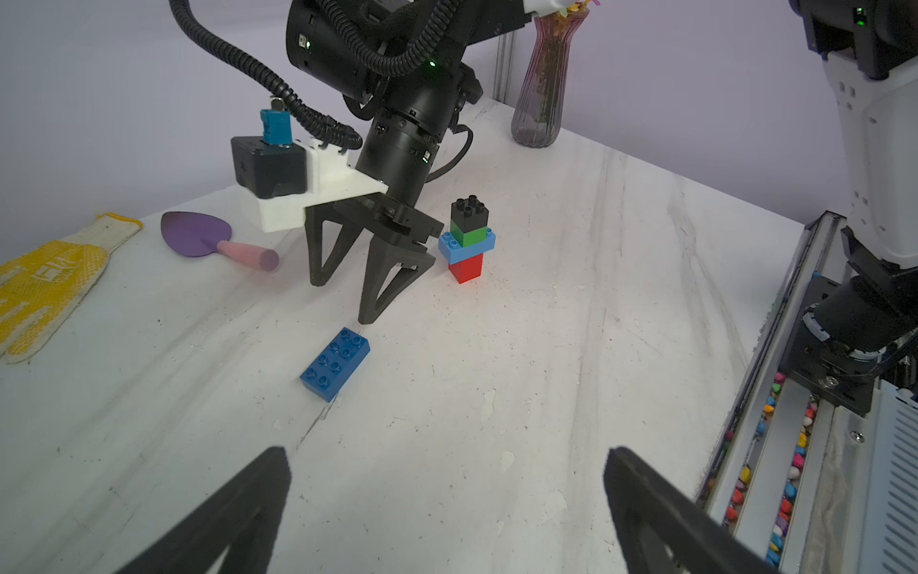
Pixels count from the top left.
Q1. How far ahead along the tool axis is the loose blue lego brick seen at (335,364) from the TCP?
A1. 18.6 cm

Q2. What's the left-right separation from the fingertips to the loose blue lego brick seen at (335,364)?
A2. left 11.5 cm

